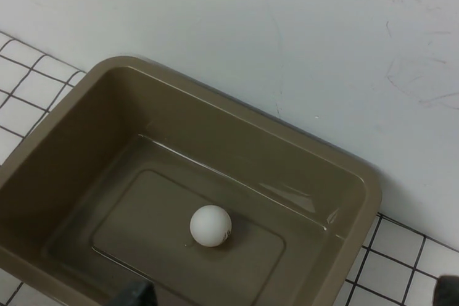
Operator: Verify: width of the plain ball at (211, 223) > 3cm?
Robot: yep
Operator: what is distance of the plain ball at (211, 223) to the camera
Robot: about 54.1cm
